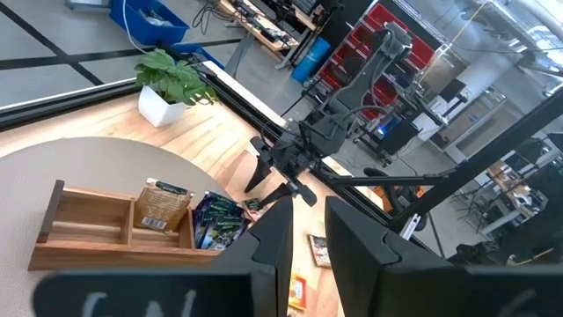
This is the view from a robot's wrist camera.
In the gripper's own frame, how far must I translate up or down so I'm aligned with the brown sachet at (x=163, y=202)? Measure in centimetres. 12.6 cm down.
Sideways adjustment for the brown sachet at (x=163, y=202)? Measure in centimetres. 17.3 cm left.
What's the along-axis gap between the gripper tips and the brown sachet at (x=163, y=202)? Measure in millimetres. 241 mm forward.
